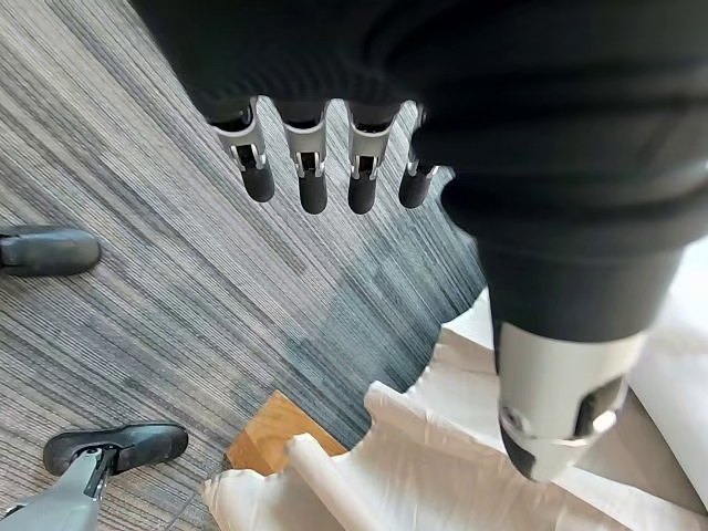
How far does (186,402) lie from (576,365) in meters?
0.649

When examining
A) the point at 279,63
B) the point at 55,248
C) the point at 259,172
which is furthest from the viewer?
the point at 55,248

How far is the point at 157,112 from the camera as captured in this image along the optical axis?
1.778 ft

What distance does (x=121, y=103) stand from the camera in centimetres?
52.1

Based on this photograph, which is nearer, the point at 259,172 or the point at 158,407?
the point at 259,172

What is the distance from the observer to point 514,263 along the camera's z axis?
0.199ft

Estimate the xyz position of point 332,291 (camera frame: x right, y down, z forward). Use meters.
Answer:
(-0.060, 0.012, 0.708)

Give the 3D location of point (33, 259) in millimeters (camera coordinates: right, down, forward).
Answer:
(-432, -34, 455)

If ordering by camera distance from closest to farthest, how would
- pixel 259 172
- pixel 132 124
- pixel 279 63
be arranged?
1. pixel 279 63
2. pixel 259 172
3. pixel 132 124

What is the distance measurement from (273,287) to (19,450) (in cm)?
42.6

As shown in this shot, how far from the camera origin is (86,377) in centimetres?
51.7

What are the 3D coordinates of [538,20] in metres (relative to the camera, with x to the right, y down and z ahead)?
(0.021, -0.032, 0.041)

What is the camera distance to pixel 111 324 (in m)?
0.529

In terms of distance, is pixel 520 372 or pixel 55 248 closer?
pixel 520 372

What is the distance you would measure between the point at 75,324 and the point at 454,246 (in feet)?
2.485

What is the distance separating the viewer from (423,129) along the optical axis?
0.205 feet

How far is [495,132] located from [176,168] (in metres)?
0.621

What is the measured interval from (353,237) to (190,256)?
12.11 inches

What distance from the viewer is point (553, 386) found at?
0.223 ft

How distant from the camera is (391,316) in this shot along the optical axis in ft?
2.572

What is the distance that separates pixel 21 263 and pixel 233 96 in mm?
552

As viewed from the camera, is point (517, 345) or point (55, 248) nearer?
point (517, 345)

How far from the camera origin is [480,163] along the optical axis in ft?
0.179
